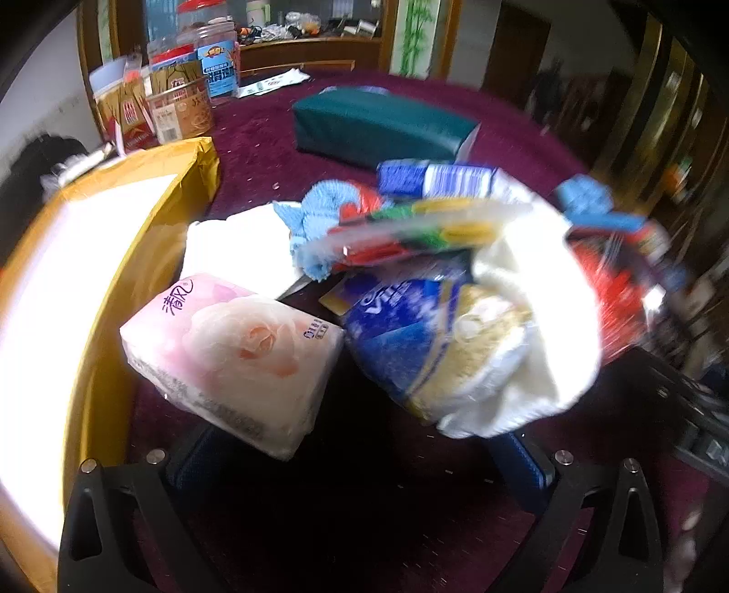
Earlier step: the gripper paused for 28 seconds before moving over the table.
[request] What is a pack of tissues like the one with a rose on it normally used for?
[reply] It holds paper tissues for wiping the hands, face or nose.
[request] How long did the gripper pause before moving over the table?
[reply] It paused for 28 seconds.
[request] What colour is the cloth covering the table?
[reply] Dark purple
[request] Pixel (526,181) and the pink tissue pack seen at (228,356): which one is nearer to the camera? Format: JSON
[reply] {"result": "pink tissue pack seen at (228,356)"}
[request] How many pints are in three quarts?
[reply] Six pints
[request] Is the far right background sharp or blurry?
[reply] Blurry
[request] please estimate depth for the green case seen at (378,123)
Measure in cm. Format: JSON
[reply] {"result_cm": 17.1}
